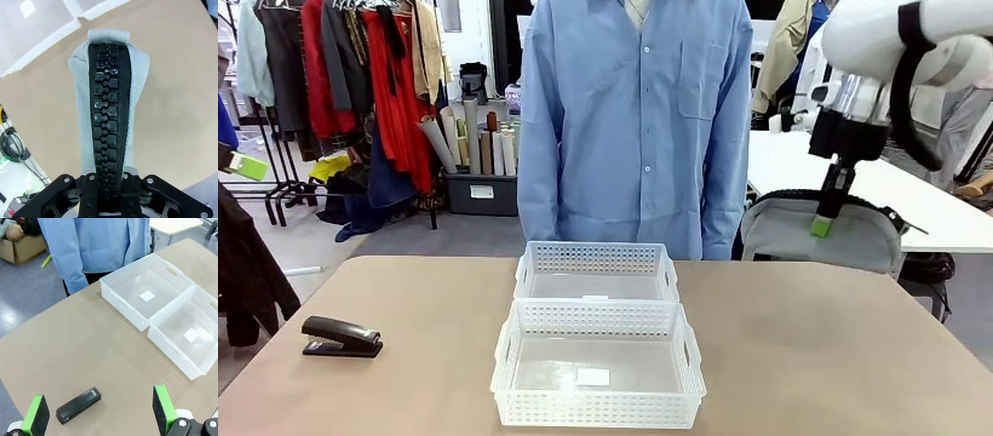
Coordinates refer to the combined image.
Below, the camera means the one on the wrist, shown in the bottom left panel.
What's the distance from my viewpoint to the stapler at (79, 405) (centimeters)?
43.3cm
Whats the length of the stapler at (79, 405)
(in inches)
4.6in
